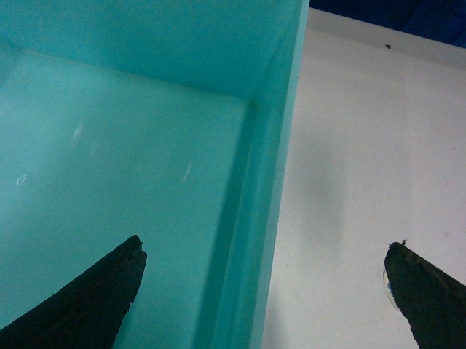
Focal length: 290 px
left-right and up-down from the gripper's centerline to the blue bin	8.3 cm left and 0.3 cm up
the blue bin distance along gripper axis	14.8 cm
